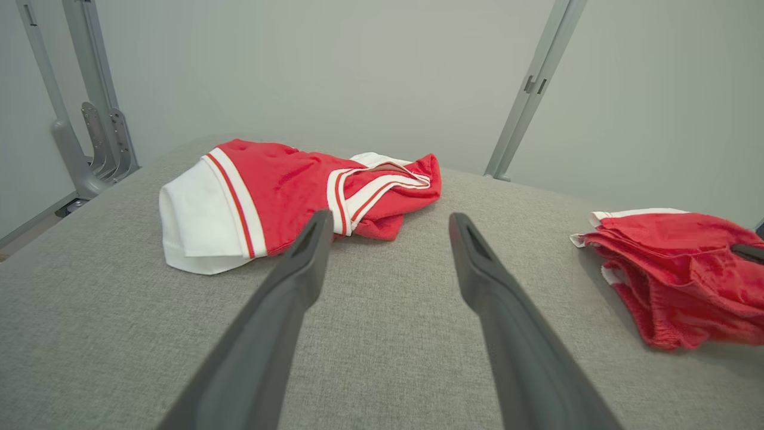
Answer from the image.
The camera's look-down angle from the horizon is 39°.
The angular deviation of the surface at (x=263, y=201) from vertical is 67°.
